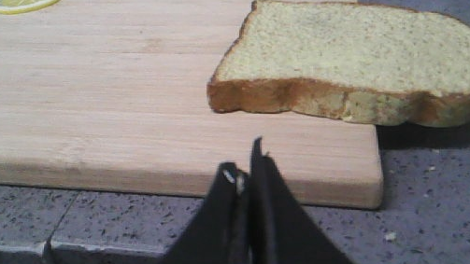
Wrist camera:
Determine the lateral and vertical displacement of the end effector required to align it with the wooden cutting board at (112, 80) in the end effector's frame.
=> Shift 3.2 inches to the left and 1.3 inches down.
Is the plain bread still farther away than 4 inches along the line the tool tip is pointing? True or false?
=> True
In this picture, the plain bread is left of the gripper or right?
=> Should be right.
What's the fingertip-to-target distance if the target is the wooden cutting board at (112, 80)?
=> It's 7.2 inches.
